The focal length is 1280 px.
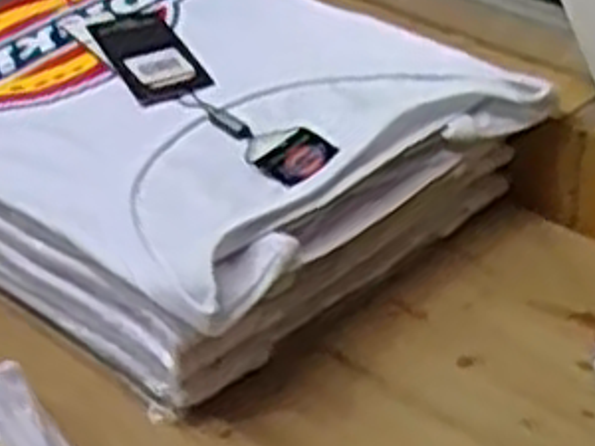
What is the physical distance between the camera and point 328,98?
2.451 feet

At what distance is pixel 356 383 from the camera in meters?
0.660

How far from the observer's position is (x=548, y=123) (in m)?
0.734

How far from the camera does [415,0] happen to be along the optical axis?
34.64 inches

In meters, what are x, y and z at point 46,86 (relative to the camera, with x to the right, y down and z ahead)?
(-0.155, -0.084, 0.795)

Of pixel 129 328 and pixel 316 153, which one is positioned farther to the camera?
pixel 316 153

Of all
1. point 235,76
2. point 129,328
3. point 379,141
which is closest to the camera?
point 129,328

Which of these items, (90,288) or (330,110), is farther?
(330,110)

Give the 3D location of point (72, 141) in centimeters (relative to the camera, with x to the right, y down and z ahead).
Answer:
(-13.0, -4.7, 73.9)

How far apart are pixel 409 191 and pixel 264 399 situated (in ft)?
0.453

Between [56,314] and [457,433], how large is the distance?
22.5 cm

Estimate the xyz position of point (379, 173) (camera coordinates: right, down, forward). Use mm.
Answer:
(44, -26, 688)

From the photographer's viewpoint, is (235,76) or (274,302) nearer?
(274,302)

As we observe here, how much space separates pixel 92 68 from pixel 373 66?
6.87 inches

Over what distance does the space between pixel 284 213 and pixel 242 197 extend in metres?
0.023

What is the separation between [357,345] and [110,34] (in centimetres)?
28.9

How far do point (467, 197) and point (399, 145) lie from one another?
79mm

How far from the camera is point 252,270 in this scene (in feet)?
2.031

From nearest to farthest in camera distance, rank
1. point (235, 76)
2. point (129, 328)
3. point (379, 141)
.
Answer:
point (129, 328), point (379, 141), point (235, 76)

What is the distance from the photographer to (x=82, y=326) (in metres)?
0.668

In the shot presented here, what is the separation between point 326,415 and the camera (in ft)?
2.109

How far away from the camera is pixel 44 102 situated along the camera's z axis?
2.567 feet

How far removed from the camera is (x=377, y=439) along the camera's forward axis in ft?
2.048
